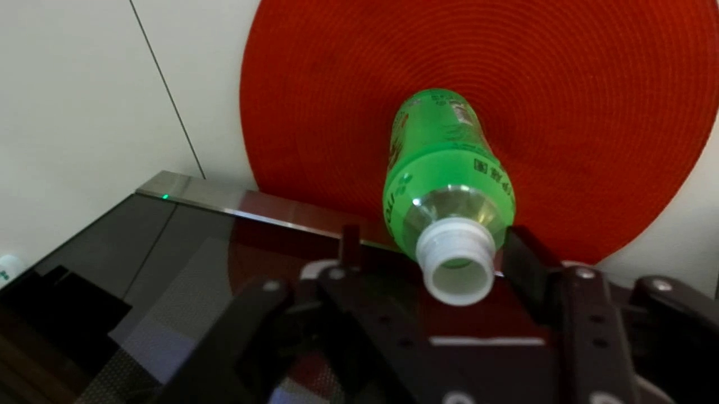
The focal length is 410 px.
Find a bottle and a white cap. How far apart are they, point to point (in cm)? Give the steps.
Bottle: at (447, 200), depth: about 18.6 cm
White cap: at (455, 240), depth: about 17.0 cm
Offset across the image: about 1.7 cm
Depth offset = 18.6 - 17.0 = 1.6 cm
Distance = sqrt(offset across the image^2 + depth offset^2) = sqrt(1.7^2 + 1.6^2) = 2.3 cm
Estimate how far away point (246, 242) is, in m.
0.300
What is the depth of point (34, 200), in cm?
42.1
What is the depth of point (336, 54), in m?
0.327
